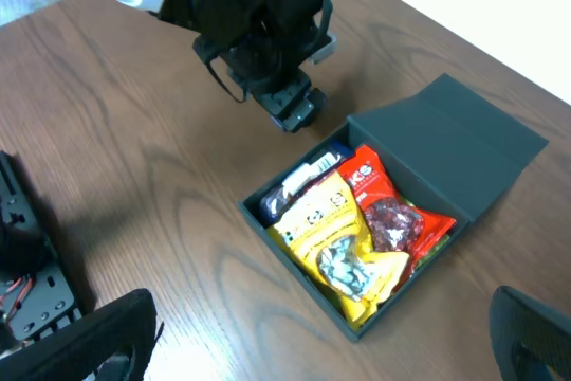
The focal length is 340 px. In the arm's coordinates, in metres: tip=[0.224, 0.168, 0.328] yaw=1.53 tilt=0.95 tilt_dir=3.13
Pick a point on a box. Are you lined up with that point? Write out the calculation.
Box: pixel (455, 148)
Spot straight below the gripper: (329, 368)
Gap right in the image ≈ 0.181 m
Gap up in the image ≈ 0.274 m
Image right, in the arm's axes = (cos(yaw), sin(yaw)) = (cos(1.53), sin(1.53)) = (0.041, 0.999)
Image up, in the arm's axes = (-sin(yaw), cos(yaw)) = (-0.999, 0.041)
Move = gap right * image right + gap up * image up = 0.181 * (0.041, 0.999) + 0.274 * (-0.999, 0.041) = (-0.266, 0.192) m
Target = tip + move = (0.224, 0.168) + (-0.266, 0.192) = (-0.042, 0.360) m
Length of the move = sqrt((-0.266)^2 + 0.192^2) = 0.328 m
Lined up (within 0.02 m)? 0.328 >= 0.02, so no
